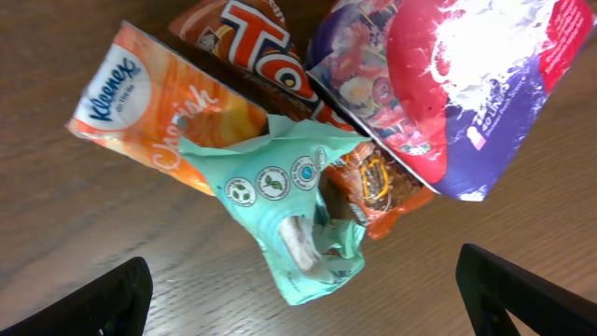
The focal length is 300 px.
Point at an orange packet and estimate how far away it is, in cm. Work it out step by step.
Pixel: (147, 89)
Edges: (145, 163), (198, 69)
Size in the image = √((198 − 145)² + (163 − 69)²) = 108 px
Real size ≈ 5.0 cm
Distance = focal length × real size ÷ size in the image = 300 × 5.0 ÷ 108 = 13.9 cm
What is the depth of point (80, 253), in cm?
15.8
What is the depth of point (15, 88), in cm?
14.1
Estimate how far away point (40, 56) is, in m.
0.142
